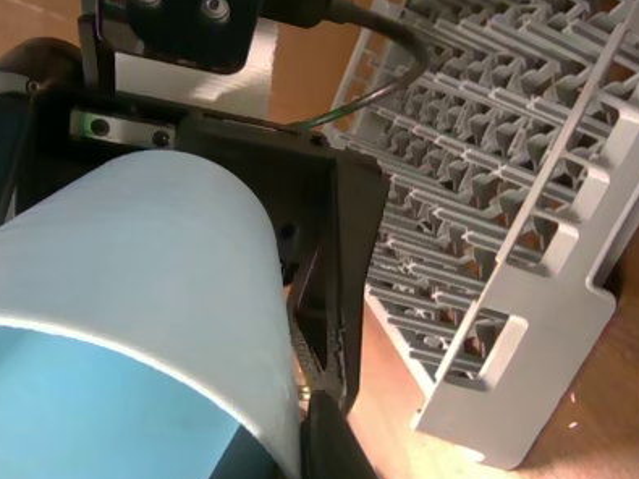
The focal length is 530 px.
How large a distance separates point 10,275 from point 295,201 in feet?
0.386

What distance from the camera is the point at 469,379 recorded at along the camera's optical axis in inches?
15.19

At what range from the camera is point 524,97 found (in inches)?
19.54

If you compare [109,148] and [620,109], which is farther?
[620,109]

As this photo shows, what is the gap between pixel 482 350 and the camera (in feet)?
1.240

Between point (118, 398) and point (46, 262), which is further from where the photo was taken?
point (118, 398)

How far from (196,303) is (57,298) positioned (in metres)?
0.019

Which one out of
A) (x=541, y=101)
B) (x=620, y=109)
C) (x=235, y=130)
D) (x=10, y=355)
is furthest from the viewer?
(x=541, y=101)

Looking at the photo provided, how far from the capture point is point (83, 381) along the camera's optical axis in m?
0.117

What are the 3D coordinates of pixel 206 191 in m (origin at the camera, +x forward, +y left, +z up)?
(0.117, 0.026, 0.011)

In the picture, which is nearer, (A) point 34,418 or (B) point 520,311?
(A) point 34,418

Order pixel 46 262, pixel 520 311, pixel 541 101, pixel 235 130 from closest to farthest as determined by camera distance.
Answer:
pixel 46 262 → pixel 235 130 → pixel 520 311 → pixel 541 101

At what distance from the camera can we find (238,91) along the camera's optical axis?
0.174m

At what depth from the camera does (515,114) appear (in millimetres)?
529

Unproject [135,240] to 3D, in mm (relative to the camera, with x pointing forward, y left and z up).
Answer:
(85, 30, 0)

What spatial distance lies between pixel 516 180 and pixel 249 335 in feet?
1.258

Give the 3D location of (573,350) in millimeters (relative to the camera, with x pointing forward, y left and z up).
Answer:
(385, -181, -79)

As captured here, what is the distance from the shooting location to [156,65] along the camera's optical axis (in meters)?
0.166

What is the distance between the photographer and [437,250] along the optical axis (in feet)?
1.902

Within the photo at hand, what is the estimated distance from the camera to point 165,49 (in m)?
0.156

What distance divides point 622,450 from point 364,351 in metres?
0.378
